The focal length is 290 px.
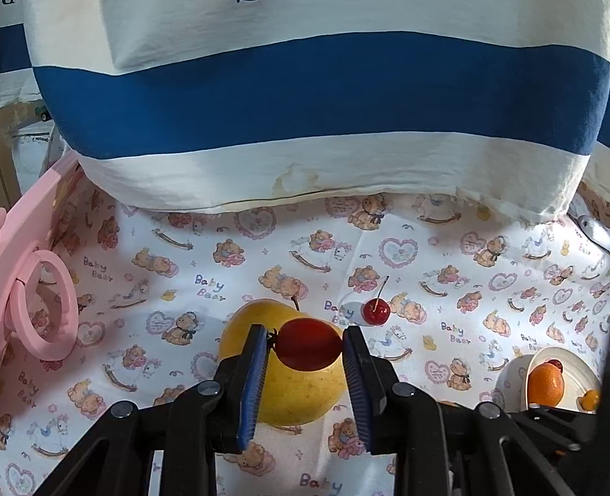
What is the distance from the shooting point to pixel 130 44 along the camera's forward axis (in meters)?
0.130

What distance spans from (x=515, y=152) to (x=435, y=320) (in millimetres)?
209

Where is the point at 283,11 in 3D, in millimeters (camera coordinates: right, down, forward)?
(-12, -140, 131)

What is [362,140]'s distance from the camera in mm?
165

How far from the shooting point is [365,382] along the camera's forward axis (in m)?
0.081

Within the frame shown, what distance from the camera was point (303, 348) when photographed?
0.374 feet

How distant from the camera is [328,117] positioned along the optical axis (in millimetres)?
160

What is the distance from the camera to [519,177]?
13.3 cm

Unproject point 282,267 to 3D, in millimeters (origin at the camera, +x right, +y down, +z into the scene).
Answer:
(-22, 19, 279)

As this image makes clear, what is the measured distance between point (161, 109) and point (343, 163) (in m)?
0.121

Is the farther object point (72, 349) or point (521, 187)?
point (72, 349)

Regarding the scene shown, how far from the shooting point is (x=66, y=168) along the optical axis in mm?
161

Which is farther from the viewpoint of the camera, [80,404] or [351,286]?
[351,286]

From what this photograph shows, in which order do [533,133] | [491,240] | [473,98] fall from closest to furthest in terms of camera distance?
[533,133] → [473,98] → [491,240]

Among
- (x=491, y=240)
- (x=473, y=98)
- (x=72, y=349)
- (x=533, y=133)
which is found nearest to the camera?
(x=533, y=133)

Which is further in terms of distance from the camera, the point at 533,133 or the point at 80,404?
the point at 80,404

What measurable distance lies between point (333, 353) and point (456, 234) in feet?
0.614

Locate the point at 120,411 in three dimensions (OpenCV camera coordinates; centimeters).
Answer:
(-5.2, 4.5, 6.1)

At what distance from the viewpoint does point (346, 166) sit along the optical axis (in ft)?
0.570

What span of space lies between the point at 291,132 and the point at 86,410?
252 millimetres

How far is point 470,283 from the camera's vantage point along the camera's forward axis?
0.885 feet

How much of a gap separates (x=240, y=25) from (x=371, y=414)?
0.197 meters

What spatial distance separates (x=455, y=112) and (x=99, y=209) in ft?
1.081
